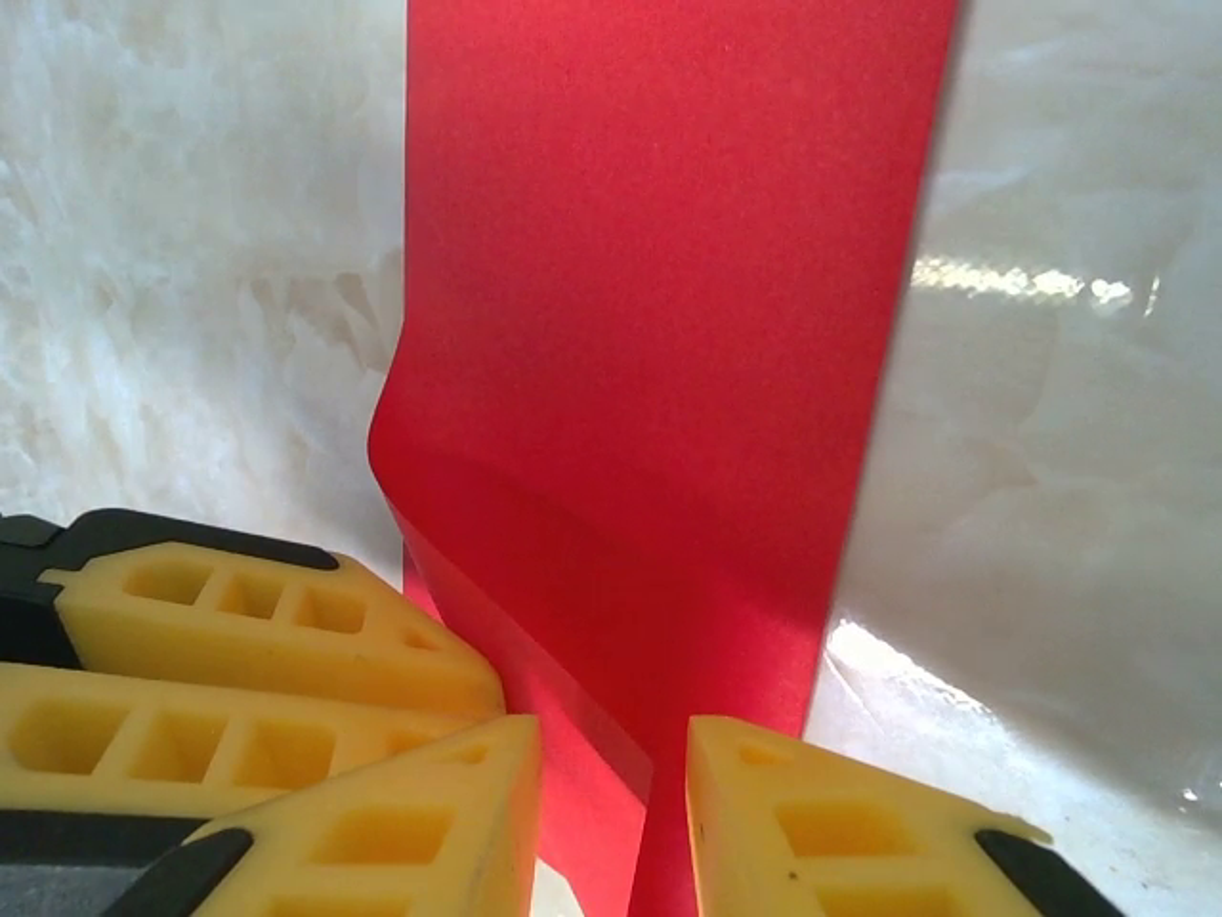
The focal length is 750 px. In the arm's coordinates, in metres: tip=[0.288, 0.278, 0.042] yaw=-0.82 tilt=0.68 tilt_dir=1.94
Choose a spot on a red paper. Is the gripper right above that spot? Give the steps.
Red paper: pixel (663, 191)
Where the gripper would land: (738, 655)
Offset right in the picture ~ -0.014 m
Offset up in the picture ~ 0.070 m
Picture right, in the arm's axes = (cos(yaw), sin(yaw)) = (cos(-0.82), sin(-0.82)) = (0.682, -0.731)
Picture up, in the arm's axes = (-sin(yaw), cos(yaw)) = (0.731, 0.682)
Move = offset right * picture right + offset up * picture up = -0.014 * (0.682, -0.731) + 0.070 * (0.731, 0.682) = (0.042, 0.058) m
New position = tip + move = (0.288, 0.278) + (0.042, 0.058) = (0.330, 0.336) m
Distance to move = sqrt(0.042**2 + 0.058**2) = 0.072 m
Lined up (within 0.02 m)? 0.072 >= 0.02, so no
